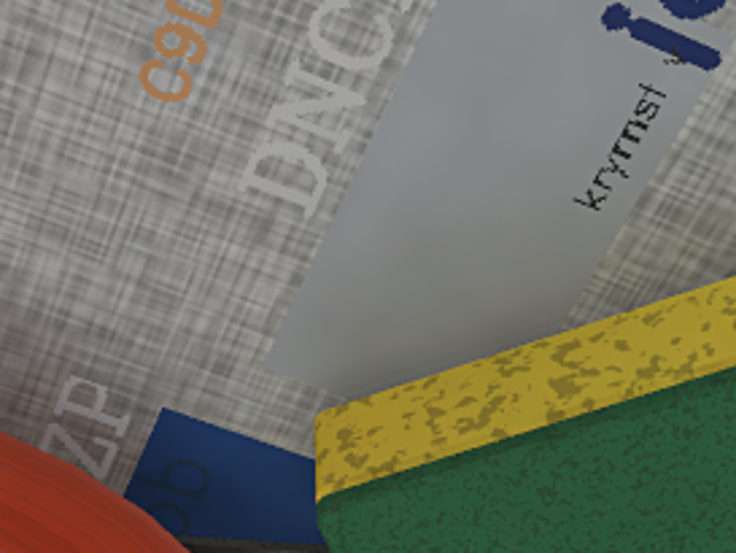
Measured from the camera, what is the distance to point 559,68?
0.225m

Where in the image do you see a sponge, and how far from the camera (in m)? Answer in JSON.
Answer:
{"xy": [632, 505], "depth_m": 0.225}

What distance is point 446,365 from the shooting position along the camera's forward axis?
25.4cm

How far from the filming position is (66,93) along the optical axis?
0.726ft

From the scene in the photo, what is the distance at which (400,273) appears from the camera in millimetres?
243

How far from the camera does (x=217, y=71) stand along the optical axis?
0.221m

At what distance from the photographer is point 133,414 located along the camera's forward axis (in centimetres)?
25.6
